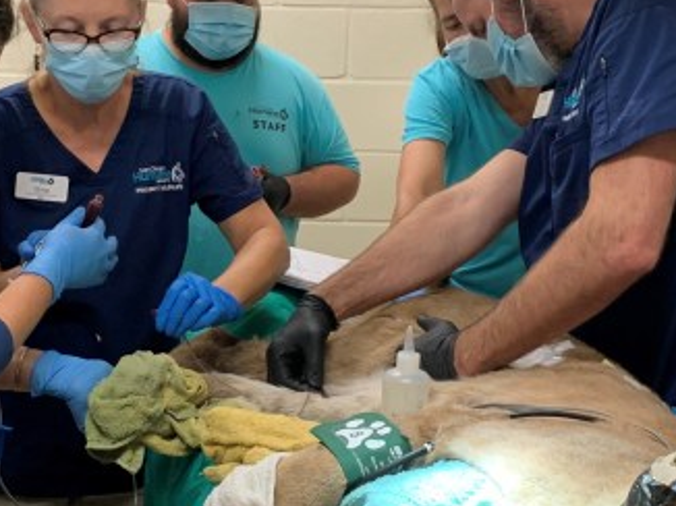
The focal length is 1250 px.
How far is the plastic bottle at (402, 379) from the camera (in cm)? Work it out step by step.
Edges: (417, 329), (380, 402)
True size ≈ 11.8 cm
Size in pixels = √((417 − 380)² + (402 − 329)²) = 82 px
Depth = focal length × true size / size in pixels = 1250 × 11.8 / 82 = 179.9 cm
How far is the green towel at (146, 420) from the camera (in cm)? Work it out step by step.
Edges: (89, 400), (208, 400)
True size ≈ 16.8 cm
Size in pixels = 208 − 89 = 119 px
Depth = focal length × true size / size in pixels = 1250 × 16.8 / 119 = 176.5 cm
